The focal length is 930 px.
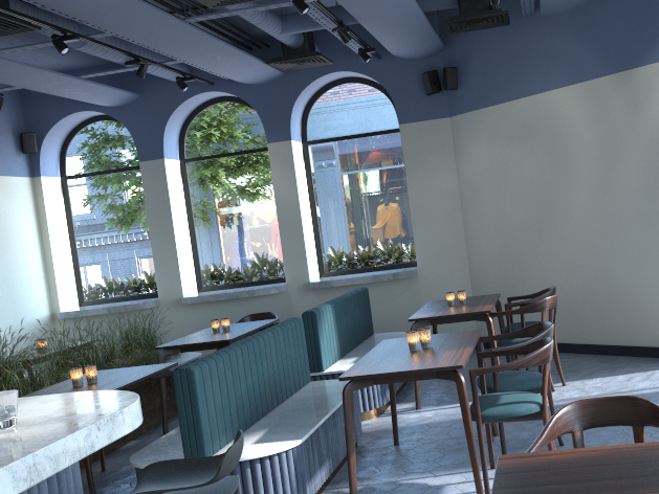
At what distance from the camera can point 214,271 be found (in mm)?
11854

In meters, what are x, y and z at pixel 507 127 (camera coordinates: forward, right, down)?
(9.80, 1.90, -1.28)

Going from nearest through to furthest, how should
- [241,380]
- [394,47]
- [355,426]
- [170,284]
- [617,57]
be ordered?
1. [241,380]
2. [355,426]
3. [617,57]
4. [394,47]
5. [170,284]

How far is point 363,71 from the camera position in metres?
10.8

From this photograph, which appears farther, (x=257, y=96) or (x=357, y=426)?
(x=257, y=96)

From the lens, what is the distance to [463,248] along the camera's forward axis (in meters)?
10.6

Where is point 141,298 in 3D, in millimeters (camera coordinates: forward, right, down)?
(12070, -2377, 663)

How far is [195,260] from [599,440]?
7.01m

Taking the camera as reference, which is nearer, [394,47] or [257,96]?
[394,47]

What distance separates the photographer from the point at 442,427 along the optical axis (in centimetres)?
687

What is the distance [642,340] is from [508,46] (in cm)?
336

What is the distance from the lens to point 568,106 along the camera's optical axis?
9.03 m

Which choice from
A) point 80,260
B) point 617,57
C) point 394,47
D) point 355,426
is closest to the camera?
point 355,426

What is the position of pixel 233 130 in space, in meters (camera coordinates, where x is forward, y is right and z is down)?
(11.71, -1.19, -1.45)

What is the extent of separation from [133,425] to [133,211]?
30.6 feet

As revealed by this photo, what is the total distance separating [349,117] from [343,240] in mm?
1496

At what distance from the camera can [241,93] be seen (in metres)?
11.1

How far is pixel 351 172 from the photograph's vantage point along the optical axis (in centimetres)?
1139

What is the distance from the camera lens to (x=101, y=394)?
3.31 meters

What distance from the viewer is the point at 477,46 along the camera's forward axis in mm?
10055

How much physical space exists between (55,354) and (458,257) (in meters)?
4.53

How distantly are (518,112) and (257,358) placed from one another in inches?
194
